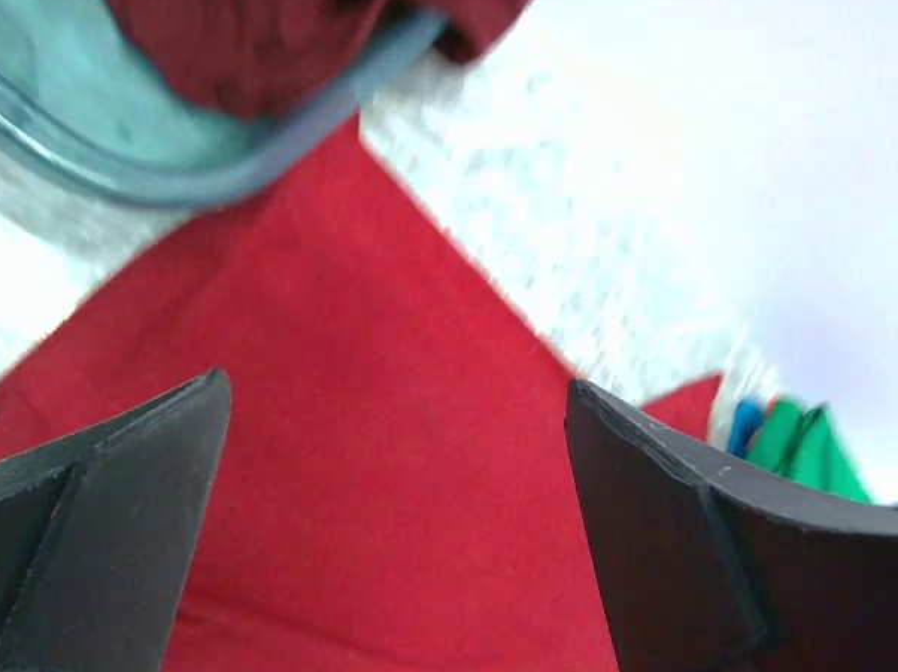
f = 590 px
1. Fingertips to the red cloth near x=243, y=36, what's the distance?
9.6 inches
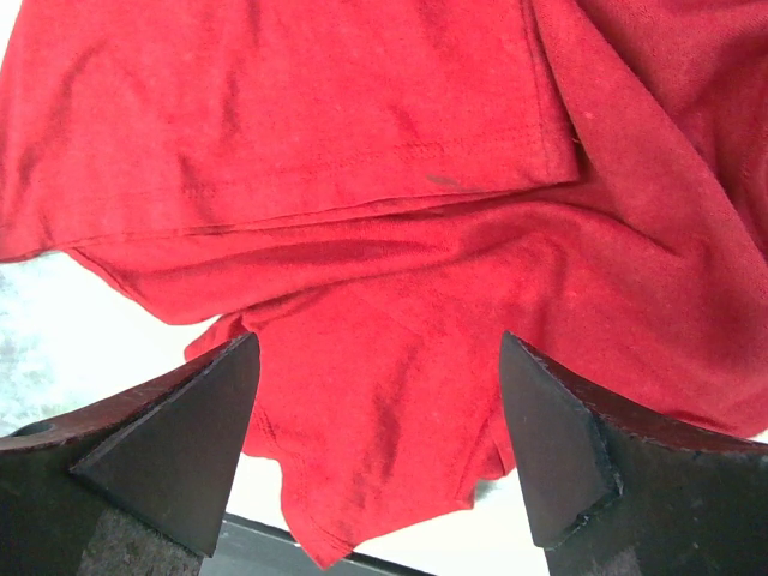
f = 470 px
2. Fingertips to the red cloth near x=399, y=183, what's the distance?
3.9 inches
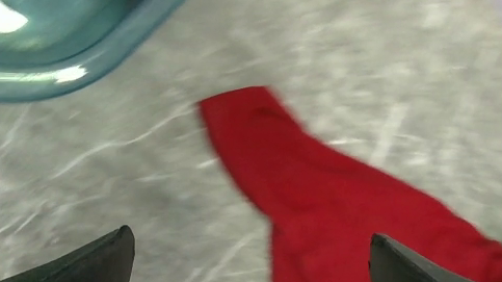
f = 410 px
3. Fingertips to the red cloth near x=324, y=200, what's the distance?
9.7 inches
